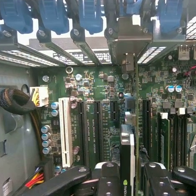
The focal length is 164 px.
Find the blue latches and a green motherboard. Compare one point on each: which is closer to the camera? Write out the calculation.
Blue latches: at (87, 14), depth: about 8.3 cm
Green motherboard: at (99, 85), depth: about 20.8 cm
Compare the depths: 8.3 < 20.8
Closer: blue latches
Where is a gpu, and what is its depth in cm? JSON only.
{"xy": [127, 143], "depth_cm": 12.8}
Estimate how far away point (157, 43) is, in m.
0.10
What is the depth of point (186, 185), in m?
0.09
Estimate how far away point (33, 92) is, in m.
0.18
